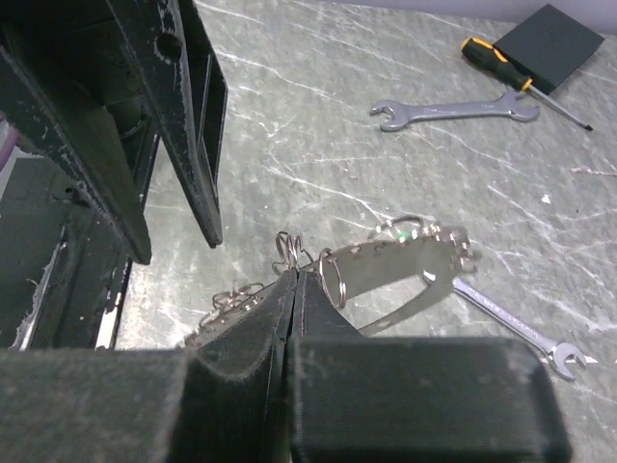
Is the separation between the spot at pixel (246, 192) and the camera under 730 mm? yes
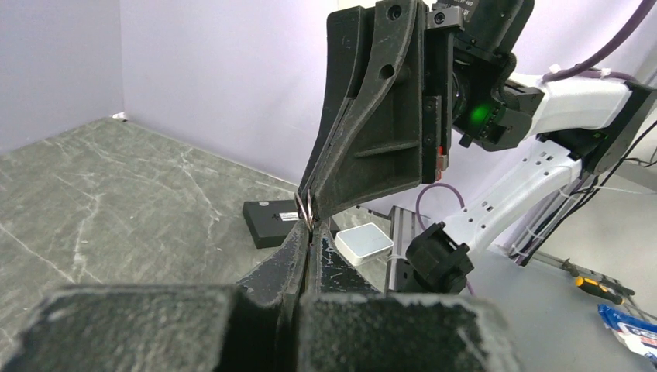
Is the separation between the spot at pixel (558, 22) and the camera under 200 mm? no
